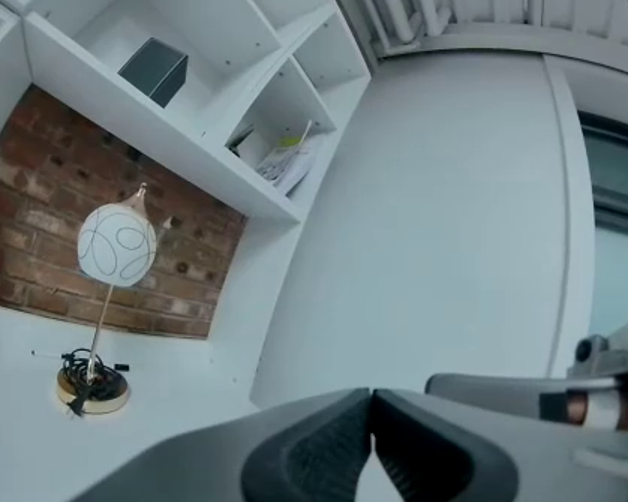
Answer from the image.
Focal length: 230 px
**what is distance between pixel (x=372, y=111) and pixel (x=517, y=264)
a) 109.0 centimeters
b) 50.1 centimeters
c) 10.6 centimeters
d) 23.0 centimeters**
a

**Am I right that pixel (x=370, y=150) is closer to the camera than pixel (x=236, y=114), or not?
a) No
b) Yes**
a

**am i right that pixel (x=372, y=111) is further from camera than pixel (x=297, y=325)
a) No
b) Yes**
b

